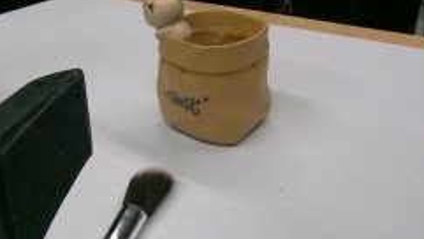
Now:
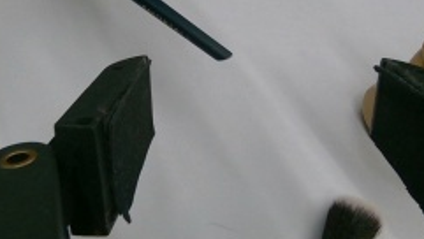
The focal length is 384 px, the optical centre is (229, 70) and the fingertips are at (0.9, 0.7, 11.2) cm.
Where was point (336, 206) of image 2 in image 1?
[131, 180]
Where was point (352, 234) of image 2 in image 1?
[140, 190]
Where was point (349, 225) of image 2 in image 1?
[136, 186]
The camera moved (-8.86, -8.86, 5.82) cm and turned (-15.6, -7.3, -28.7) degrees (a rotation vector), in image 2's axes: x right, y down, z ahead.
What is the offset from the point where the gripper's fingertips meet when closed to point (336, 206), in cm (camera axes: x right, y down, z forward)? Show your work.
Same point in image 1: (131, 180)
Lens distortion: small
Corrected for the turn = (131, 180) rotated by (15.6, 7.3, 28.7) degrees = (168, 30)
Disparity in y = 30 − 206 = -176 px
Pixels from centre = 30 − 70 = -40 px
Depth = (focal length × move down − pixels from centre × move ahead) ÷ disparity = (384 × (-8.86) − (-40) × 5.82) ÷ (-176) = (-3402.24 − (-232.8)) ÷ (-176) = -3169.44 ÷ (-176) = 18.0 cm
Right of the camera = (x − centre x) × depth ÷ focal length = (336 − 229) × 18.0 ÷ 384 = 5.0 cm
Down from the camera = (y − centre y) × depth ÷ focal length = (206 − 70) × 18.0 ÷ 384 = 6.4 cm
From the fingertips = (right, down, depth) − fingertips = (5.0, 6.4, 18.0) − (0.9, 0.7, 11.2) = (4.1, 5.7, 6.8) cm
Between the fingers? no
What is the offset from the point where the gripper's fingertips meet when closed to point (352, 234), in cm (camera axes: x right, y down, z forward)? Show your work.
Same point in image 1: (140, 190)
Lens distortion: small
Corrected for the turn = (140, 190) rotated by (15.6, 7.3, 28.7) degrees = (172, 42)
Disparity in y = 42 − 234 = -192 px
Pixels from centre = 42 − 70 = -28 px
Depth = (focal length × move down − pixels from centre × move ahead) ÷ disparity = (384 × (-8.86) − (-28) × 5.82) ÷ (-192) = (-3402.24 − (-162.96)) ÷ (-192) = -3239.28 ÷ (-192) = 16.9 cm
Right of the camera = (x − centre x) × depth ÷ focal length = (352 − 229) × 16.9 ÷ 384 = 5.4 cm
Down from the camera = (y − centre y) × depth ÷ focal length = (234 − 70) × 16.9 ÷ 384 = 7.2 cm
From the fingertips = (right, down, depth) − fingertips = (5.4, 7.2, 16.9) − (0.9, 0.7, 11.2) = (4.5, 6.5, 5.7) cm
Between the fingers? no
